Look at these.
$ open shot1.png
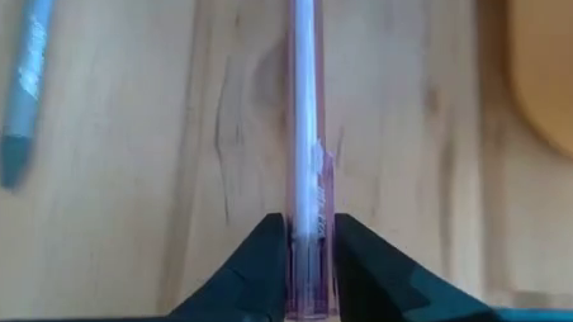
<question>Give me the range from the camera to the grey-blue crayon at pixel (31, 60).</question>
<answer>11.9cm</answer>
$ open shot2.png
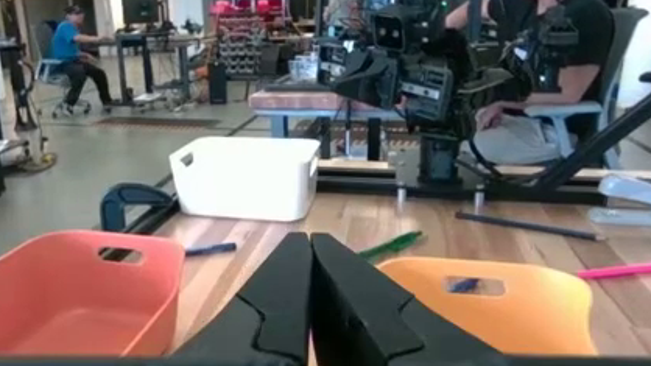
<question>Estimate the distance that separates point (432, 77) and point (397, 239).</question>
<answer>19.3cm</answer>
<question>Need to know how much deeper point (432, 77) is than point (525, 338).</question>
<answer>21.9cm</answer>
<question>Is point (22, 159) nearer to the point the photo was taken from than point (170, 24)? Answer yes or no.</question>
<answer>Yes</answer>
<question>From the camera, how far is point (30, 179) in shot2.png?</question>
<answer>351.7cm</answer>
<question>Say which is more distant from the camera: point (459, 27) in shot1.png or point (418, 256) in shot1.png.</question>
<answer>Point (459, 27) in shot1.png</answer>
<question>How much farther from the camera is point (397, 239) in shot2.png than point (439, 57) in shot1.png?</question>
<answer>46.9cm</answer>
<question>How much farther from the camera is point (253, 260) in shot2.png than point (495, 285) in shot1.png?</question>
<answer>44.2cm</answer>
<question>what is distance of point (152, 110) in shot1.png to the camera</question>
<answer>12.2cm</answer>
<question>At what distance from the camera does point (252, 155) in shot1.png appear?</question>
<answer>12.2cm</answer>
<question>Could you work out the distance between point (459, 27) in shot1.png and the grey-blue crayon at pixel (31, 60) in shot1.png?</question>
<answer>13.8cm</answer>
